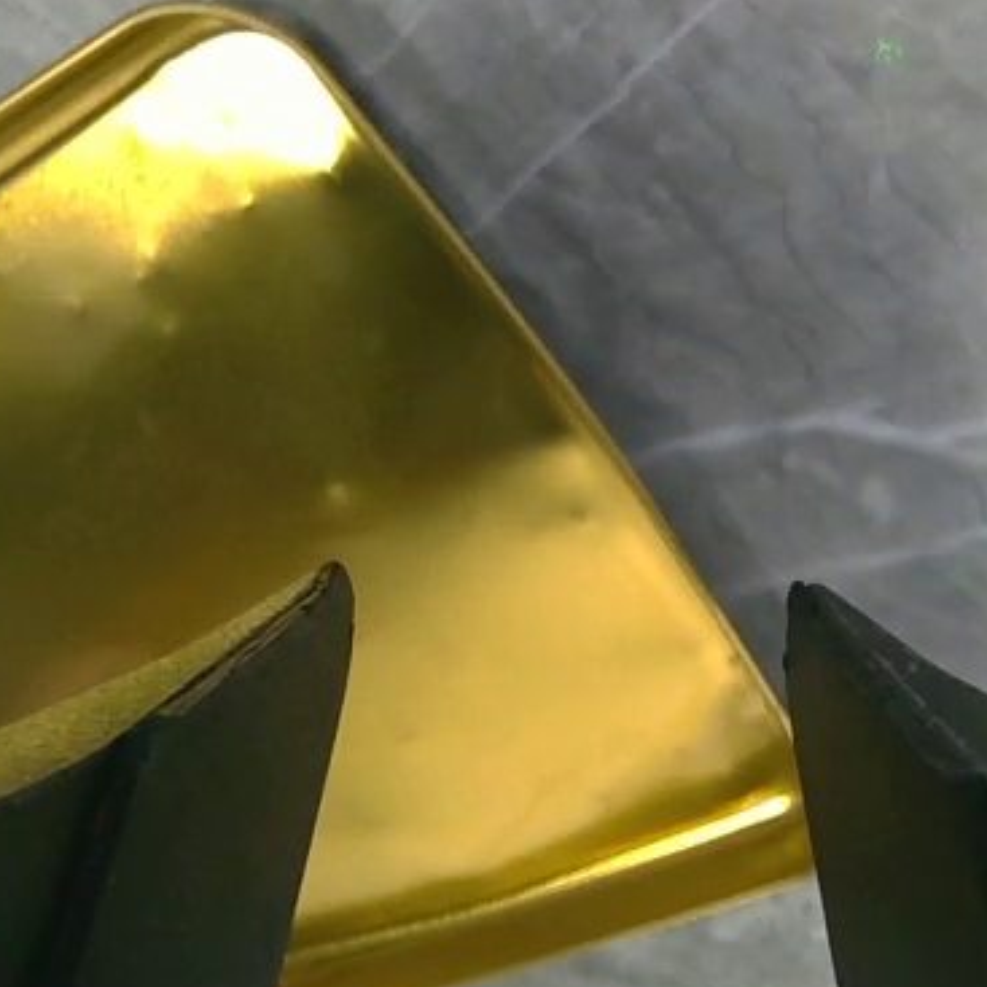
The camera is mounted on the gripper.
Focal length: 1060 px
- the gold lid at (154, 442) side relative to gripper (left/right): Left.
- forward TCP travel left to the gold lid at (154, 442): 0.9 inches.
